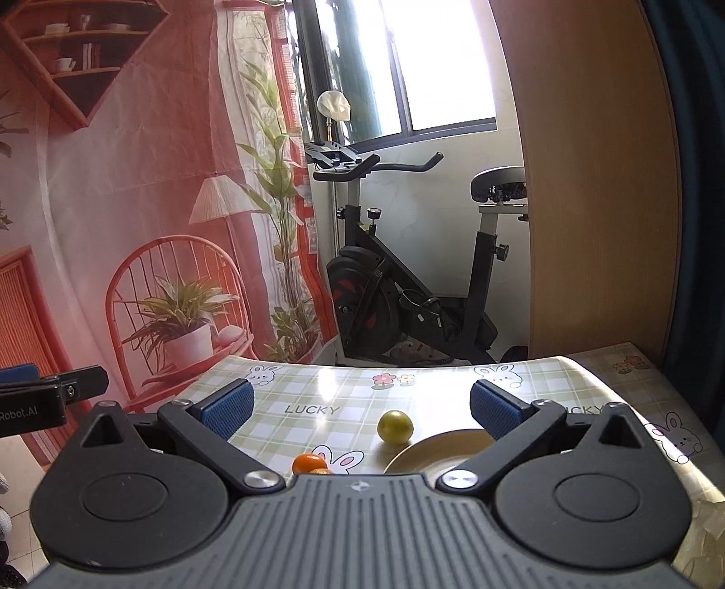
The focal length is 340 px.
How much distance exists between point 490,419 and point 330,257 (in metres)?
1.48

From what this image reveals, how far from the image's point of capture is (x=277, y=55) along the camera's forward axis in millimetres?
1016

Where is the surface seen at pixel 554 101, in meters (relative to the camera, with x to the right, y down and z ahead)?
(0.346, -0.354, 0.454)

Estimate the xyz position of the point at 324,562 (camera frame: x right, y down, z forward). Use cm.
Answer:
(-0.5, 3.7, 3.7)

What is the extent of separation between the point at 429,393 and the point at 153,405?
660 mm

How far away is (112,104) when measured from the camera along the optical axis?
0.55 meters

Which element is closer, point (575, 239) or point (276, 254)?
point (575, 239)

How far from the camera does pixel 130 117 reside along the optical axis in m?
0.60

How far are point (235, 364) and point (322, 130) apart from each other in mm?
1425

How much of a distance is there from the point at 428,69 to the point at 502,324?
3.946 feet

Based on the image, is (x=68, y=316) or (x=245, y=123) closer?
(x=68, y=316)

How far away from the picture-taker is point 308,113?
1665 millimetres

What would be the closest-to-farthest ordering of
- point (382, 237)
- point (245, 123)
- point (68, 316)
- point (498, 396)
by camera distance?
point (498, 396), point (68, 316), point (245, 123), point (382, 237)

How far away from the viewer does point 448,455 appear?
371 millimetres

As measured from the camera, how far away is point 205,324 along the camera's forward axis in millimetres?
814

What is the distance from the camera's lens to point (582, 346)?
579mm

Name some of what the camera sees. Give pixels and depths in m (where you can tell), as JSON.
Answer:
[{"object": "wooden panel", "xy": [589, 181], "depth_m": 0.468}, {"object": "orange", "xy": [308, 463], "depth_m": 0.368}, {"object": "checked tablecloth", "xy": [317, 399], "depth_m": 0.551}, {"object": "printed red backdrop", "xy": [136, 204], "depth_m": 0.653}, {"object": "exercise bike", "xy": [408, 290]}, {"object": "yellow-green fruit", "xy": [395, 426], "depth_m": 0.407}]

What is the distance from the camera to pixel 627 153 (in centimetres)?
39.9
